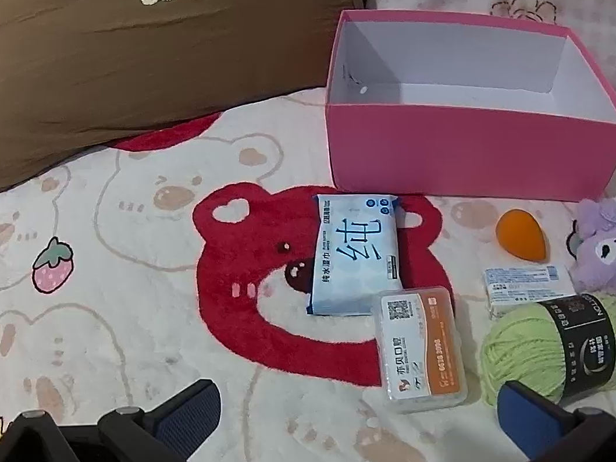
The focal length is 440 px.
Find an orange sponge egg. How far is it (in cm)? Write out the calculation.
Position in the image: (519, 234)
Endpoints: (508, 210), (532, 262)
Size in the image = √((532 − 508)² + (262 − 210)²) = 57 px
True size ≈ 5.2 cm
Depth = focal length × true size / size in the image = 440 × 5.2 / 57 = 40.1 cm
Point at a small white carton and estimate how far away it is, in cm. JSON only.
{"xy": [527, 284], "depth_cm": 34.6}
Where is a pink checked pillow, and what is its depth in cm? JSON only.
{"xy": [612, 23], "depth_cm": 41.9}
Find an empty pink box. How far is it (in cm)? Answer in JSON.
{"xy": [472, 157], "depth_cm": 37.5}
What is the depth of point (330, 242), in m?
0.374
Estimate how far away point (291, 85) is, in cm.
51.0
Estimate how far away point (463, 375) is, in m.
0.299
